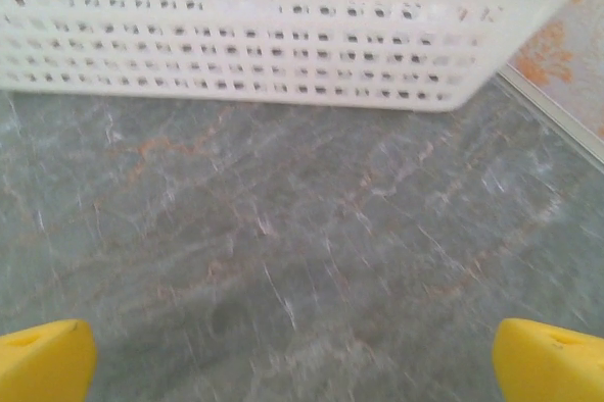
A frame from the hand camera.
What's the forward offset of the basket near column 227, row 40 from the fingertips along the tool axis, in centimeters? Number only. 12
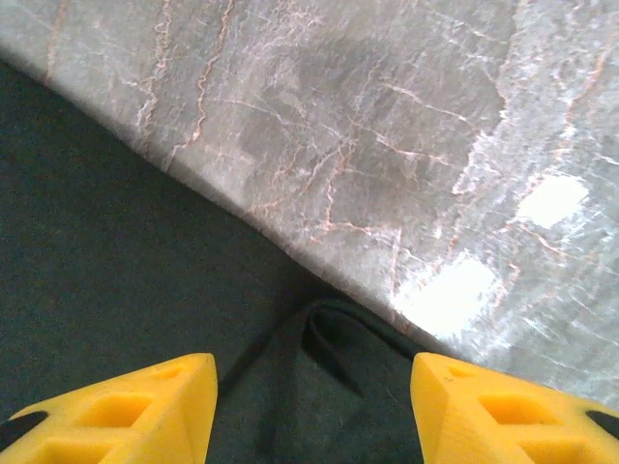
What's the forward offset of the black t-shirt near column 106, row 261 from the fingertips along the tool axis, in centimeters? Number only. 5
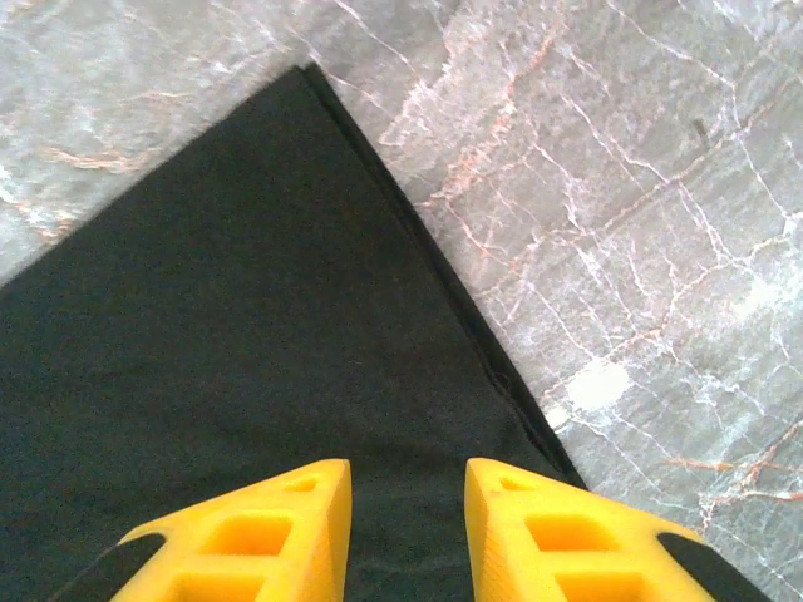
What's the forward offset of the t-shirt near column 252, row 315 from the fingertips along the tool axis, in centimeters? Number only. 6
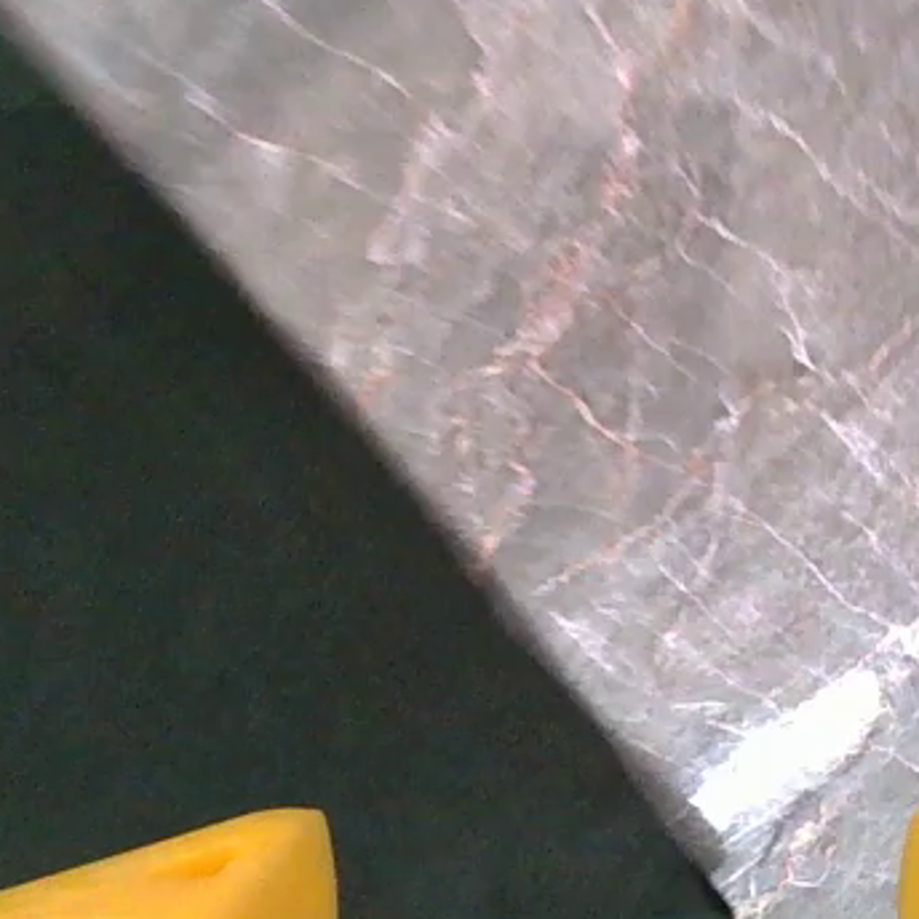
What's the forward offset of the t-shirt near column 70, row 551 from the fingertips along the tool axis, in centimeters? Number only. 6
